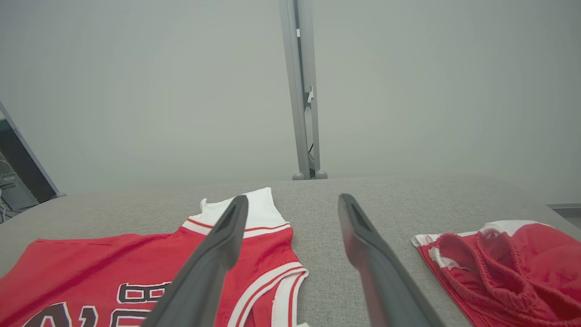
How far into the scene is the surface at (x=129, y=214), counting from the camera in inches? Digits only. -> 16
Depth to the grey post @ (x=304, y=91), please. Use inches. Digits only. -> 25
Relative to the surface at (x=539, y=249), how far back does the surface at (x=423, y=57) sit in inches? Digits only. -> 13
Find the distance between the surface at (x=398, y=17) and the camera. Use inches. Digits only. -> 20
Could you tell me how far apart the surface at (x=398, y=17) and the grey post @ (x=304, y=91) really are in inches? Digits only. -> 11
